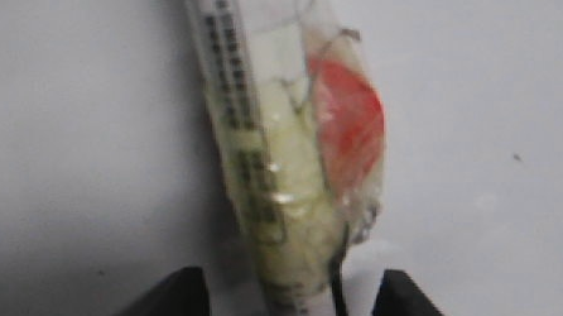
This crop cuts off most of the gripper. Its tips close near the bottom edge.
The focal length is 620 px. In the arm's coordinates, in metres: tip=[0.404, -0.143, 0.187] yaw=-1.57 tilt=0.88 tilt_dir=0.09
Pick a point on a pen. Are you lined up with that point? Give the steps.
Pen: pixel (235, 10)
Where the gripper would land if lowered vertically: (290, 313)
Gap right in the picture ≈ -0.005 m
Gap up in the picture ≈ 0.028 m
Picture right, in the arm's axes = (cos(yaw), sin(yaw)) = (cos(-1.57), sin(-1.57)) = (0.001, -1.000)
Picture up, in the arm's axes = (-sin(yaw), cos(yaw)) = (1.000, 0.001)
Move = gap right × picture right + gap up × picture up = -0.005 × (0.001, -1.000) + 0.028 × (1.000, 0.001) = (0.028, 0.005) m
New position = tip + move = (0.404, -0.143) + (0.028, 0.005) = (0.432, -0.138) m
Length of the move = √(0.028² + 0.005²) = 0.028 m
Lined up (within 0.02 m)? 0.028 ≥ 0.02, so no
